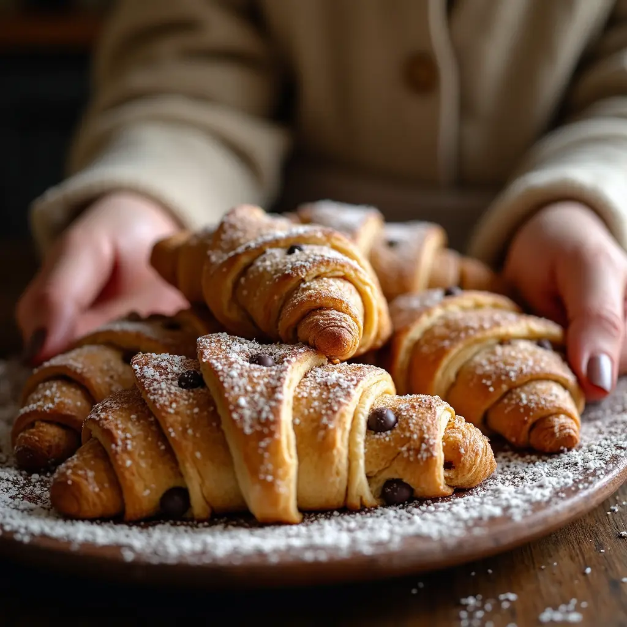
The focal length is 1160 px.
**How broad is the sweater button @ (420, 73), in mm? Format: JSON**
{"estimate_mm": 21}

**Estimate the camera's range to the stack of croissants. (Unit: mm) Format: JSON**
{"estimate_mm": 382}

